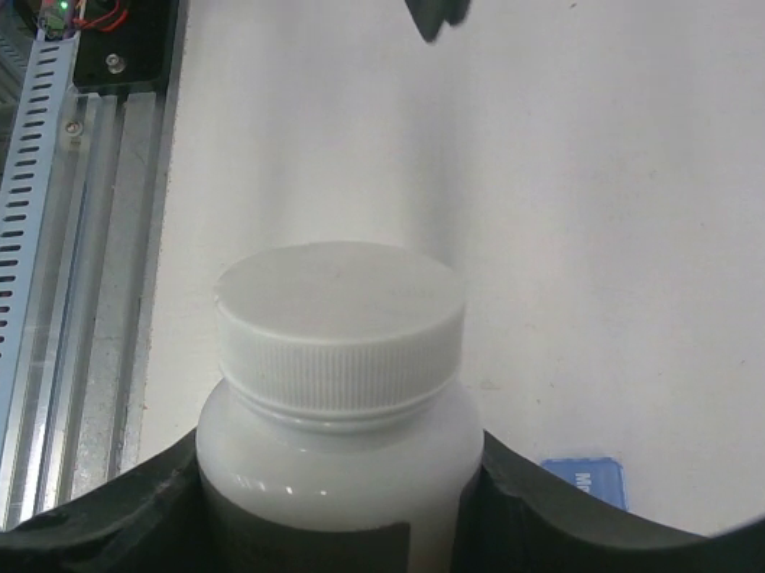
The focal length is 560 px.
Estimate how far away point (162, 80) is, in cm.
39.9
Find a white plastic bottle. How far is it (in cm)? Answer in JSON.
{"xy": [340, 434], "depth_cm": 7.9}
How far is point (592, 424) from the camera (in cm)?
29.9
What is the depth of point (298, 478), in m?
0.08
